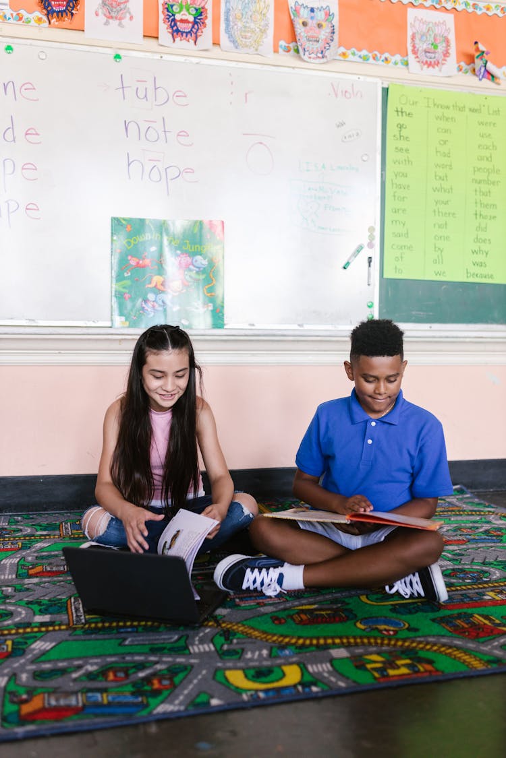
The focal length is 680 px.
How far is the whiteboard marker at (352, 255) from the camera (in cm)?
293.2
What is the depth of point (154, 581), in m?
1.373
